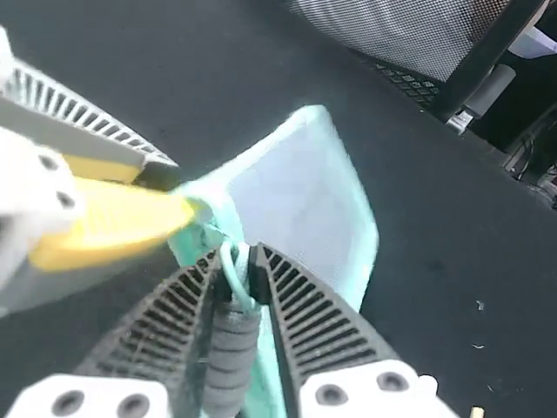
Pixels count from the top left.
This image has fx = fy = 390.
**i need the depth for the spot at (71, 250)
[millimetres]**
approx. 90 mm

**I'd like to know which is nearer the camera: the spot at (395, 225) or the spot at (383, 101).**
the spot at (395, 225)

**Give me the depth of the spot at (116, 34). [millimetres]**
approx. 427 mm

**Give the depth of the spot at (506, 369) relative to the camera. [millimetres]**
approx. 307 mm

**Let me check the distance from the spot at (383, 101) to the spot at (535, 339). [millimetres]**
approx. 285 mm

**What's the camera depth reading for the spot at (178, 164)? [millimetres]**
approx. 342 mm

